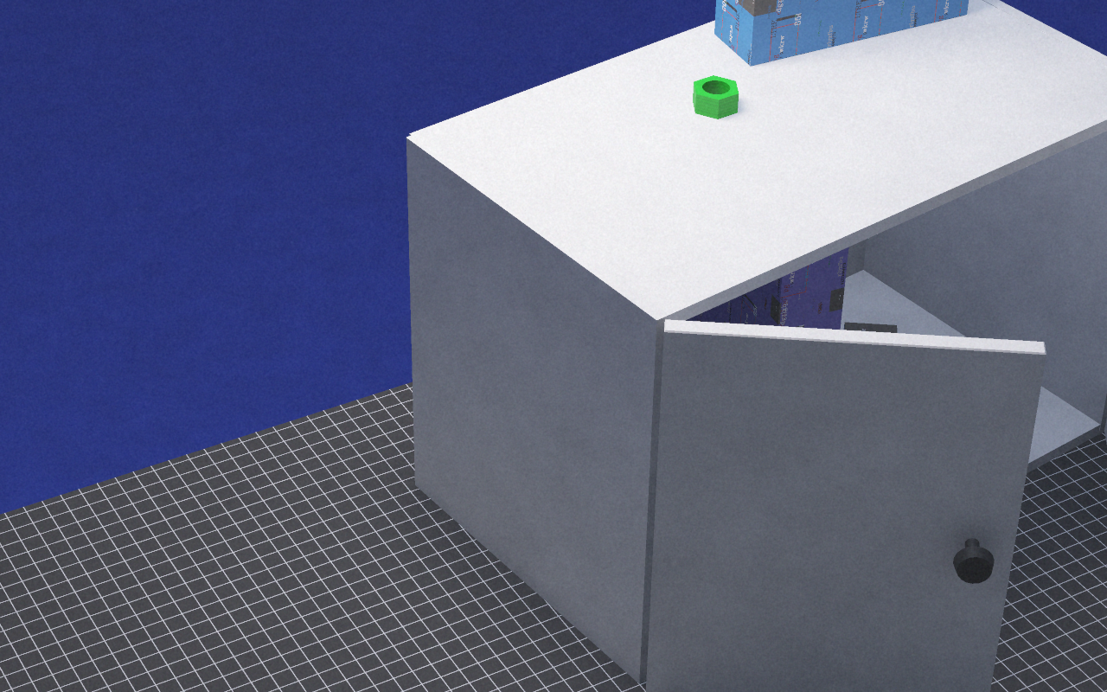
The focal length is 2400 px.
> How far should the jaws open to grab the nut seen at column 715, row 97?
0.03 m
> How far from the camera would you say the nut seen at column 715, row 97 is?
1.79 m
